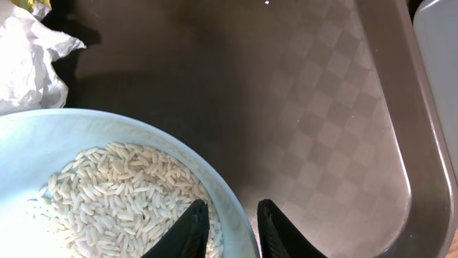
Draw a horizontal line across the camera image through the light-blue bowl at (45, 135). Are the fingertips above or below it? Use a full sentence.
The fingertips appear below the light-blue bowl at (45, 135) in the camera image.
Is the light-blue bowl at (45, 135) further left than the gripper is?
Yes
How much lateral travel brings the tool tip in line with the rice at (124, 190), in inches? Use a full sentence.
The horizontal offset in the image from the tool tip to the rice at (124, 190) is 1.8 inches left.
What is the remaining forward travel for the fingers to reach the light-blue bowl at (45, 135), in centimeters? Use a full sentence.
In the gripper's forward direction, the gap from the tips to the light-blue bowl at (45, 135) measures 1.0 centimeters.
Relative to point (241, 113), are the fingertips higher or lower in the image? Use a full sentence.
In the image, the fingertips appear lower than point (241, 113).
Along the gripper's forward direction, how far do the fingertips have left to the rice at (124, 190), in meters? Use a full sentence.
Depth-wise, along the approach, the rice at (124, 190) lies in front of the fingers by 0.010 meters.
